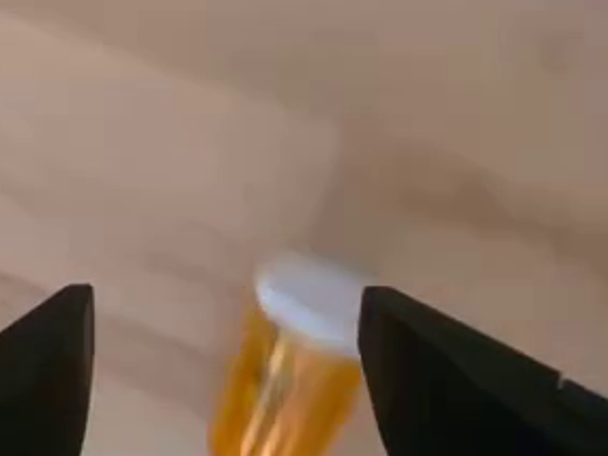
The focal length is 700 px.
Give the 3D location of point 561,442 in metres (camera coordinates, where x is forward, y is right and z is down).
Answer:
(0.067, 0.022, 0.019)

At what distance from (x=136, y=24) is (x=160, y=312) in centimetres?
10.6

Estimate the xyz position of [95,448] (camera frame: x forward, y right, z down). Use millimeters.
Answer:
(275, -85, 90)

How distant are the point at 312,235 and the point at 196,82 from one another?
67 millimetres

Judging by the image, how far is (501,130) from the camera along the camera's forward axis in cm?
23.9

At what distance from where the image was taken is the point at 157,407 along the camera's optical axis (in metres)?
0.269

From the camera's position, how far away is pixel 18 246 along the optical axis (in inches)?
9.91

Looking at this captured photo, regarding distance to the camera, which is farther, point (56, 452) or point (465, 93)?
point (465, 93)

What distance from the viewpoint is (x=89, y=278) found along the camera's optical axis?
255 mm

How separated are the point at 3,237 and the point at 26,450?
0.206 m

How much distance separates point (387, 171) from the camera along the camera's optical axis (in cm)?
24.3

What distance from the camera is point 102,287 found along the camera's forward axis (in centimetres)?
25.6

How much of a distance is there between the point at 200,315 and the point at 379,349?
0.163 metres

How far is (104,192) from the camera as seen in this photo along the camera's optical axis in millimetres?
246

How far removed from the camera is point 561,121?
0.239 metres

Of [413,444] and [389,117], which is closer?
[413,444]

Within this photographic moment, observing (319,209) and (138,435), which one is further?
(138,435)
